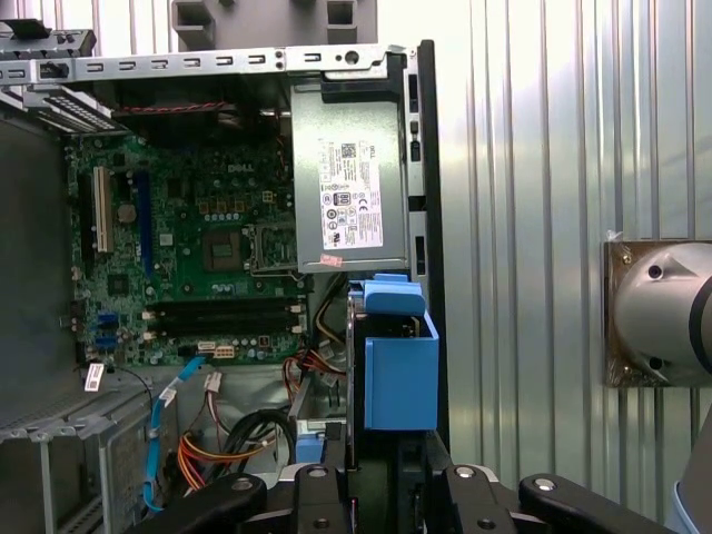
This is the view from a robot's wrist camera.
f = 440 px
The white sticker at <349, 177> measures 4 cm across.
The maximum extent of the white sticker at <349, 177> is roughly 8 cm.
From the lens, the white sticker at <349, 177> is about 31 cm away.
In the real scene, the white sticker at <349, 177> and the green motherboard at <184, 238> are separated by 22 cm, point to point.
